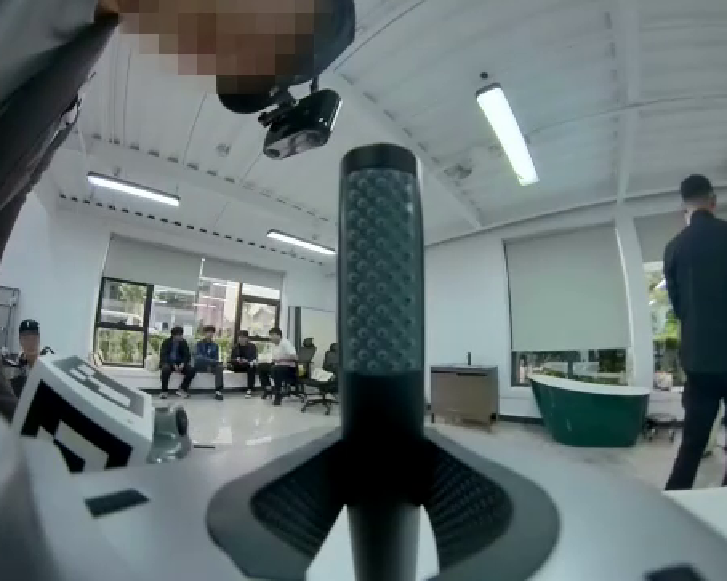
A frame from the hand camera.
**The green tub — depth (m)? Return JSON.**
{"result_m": 1.45}

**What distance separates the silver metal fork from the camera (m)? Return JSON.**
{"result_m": null}

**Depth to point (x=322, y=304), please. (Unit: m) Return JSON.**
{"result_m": 5.33}

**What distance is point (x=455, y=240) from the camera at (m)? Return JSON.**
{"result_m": 3.58}

